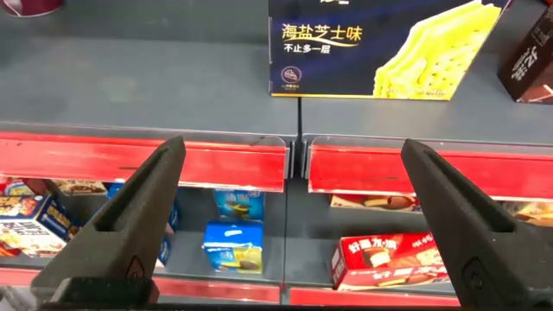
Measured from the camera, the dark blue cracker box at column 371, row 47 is 22 centimeters away.
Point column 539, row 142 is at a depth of 22 centimeters.
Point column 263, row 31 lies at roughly 33 centimeters from the camera.
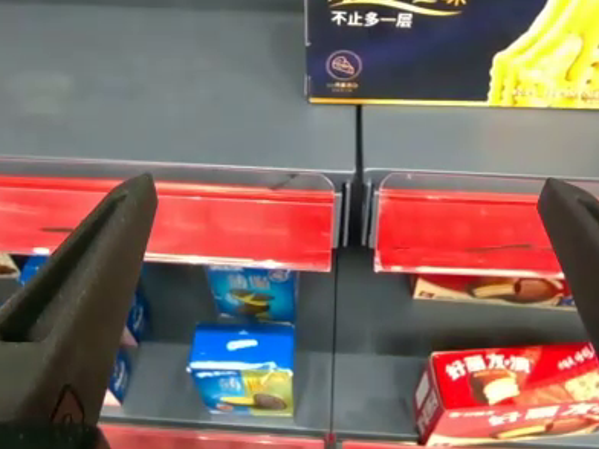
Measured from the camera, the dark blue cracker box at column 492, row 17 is 22 centimeters away.
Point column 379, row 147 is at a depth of 24 centimeters.
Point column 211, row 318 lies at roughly 63 centimeters from the camera.
